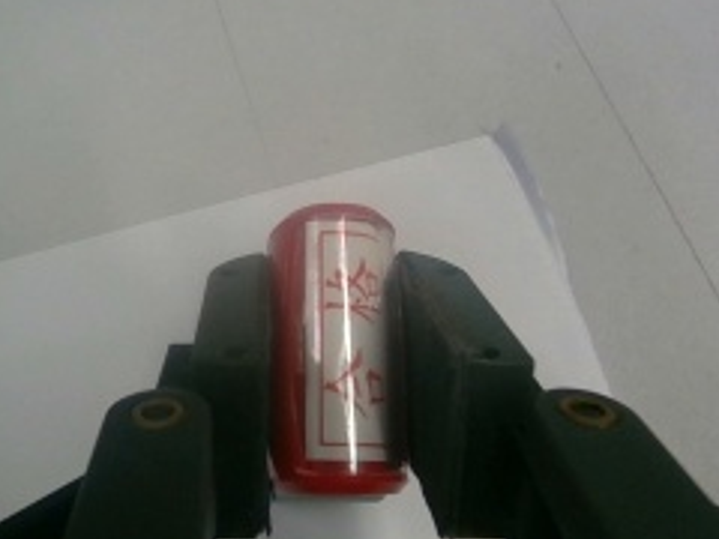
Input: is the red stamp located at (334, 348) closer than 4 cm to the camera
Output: No.
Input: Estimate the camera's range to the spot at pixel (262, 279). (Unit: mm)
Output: Approximately 100 mm.
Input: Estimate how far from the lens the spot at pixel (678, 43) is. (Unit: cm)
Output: Approximately 19.0 cm.
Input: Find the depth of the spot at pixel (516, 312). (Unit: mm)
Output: Approximately 156 mm.
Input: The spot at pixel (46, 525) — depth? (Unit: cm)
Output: Approximately 6.3 cm.
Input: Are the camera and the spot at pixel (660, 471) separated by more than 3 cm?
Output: Yes.
